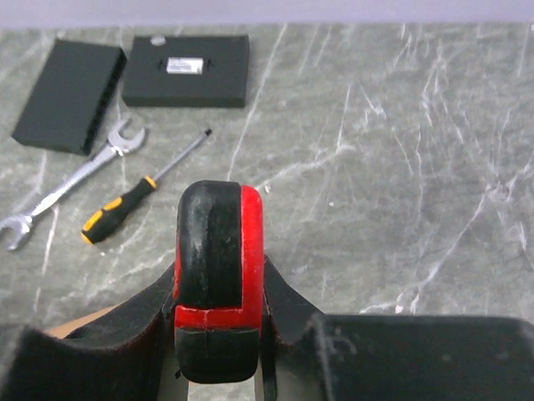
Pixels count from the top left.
Operator: Which way, right or left, is the correct direction to pan the camera to centre the black box @ (186, 70)?
Options: right | left
Robot: left
Operator: Which way should I slide the picture under the crop box to centre the black box @ (186, 70), left or right?
Options: right | left
Robot: right
